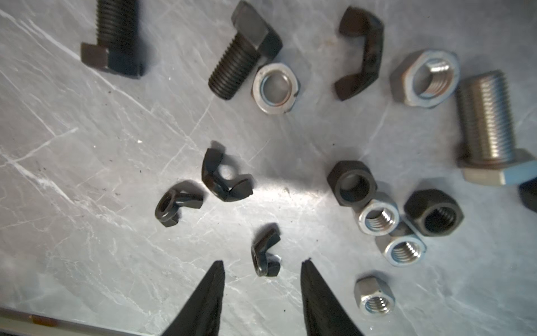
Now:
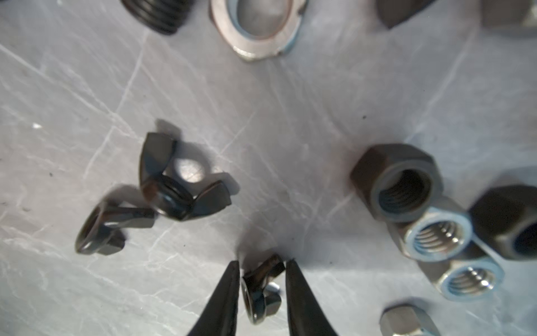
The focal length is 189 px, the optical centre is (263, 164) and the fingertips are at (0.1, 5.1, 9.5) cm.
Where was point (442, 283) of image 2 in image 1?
[387, 252]
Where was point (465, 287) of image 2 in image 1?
[403, 257]
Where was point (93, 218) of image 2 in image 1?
[166, 199]
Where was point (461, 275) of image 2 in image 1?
[399, 247]
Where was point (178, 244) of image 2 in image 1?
[214, 222]
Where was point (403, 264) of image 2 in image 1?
[367, 244]
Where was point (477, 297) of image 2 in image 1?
[412, 264]
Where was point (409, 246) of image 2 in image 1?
[362, 225]
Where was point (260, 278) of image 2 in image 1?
[262, 245]
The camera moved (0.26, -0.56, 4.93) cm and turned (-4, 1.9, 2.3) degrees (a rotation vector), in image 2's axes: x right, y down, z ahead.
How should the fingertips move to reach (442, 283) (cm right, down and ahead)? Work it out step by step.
Match in image 1: (387, 252)
Lens distortion: small
With the camera's turn undone = (387, 252) rotated by (4, -1.9, -2.3) degrees = (378, 230)
Parallax in x = 378 - 442 = -64 px
Pixels from centre = 378 - 263 = 115 px
Depth = (focal length * move right - pixels from centre * move ahead) / parallax = (189 * 0.26 - 115 * 4.93) / (-64) = (49.14 - 566.95) / (-64) = -517.81 / (-64) = 8.1 cm
Right of the camera ≈ 7.7 cm
Down from the camera ≈ 4.8 cm
Offset = (right, down, depth) - fingertips = (7.7, 4.8, 8.1) - (0.1, 5.1, 9.5) = (7.6, -0.3, -1.4) cm
Would closing now pinch that exact spot? no
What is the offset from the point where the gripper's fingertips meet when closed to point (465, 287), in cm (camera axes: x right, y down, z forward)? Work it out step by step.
Match in image 1: (403, 257)
Lens distortion: small
With the camera's turn undone = (403, 257) rotated by (4, -1.9, -2.3) degrees = (393, 234)
Parallax in x = 393 - 465 = -72 px
Pixels from centre = 393 - 263 = 130 px
Depth = (focal length * move right - pixels from centre * move ahead) / parallax = (189 * 0.26 - 130 * 4.93) / (-72) = (49.14 - 640.9) / (-72) = -591.76 / (-72) = 8.2 cm
Right of the camera ≈ 8.8 cm
Down from the camera ≈ 5.0 cm
Offset = (right, down, depth) - fingertips = (8.8, 5.0, 8.2) - (0.1, 5.1, 9.5) = (8.7, -0.1, -1.3) cm
Would closing now pinch that exact spot? no
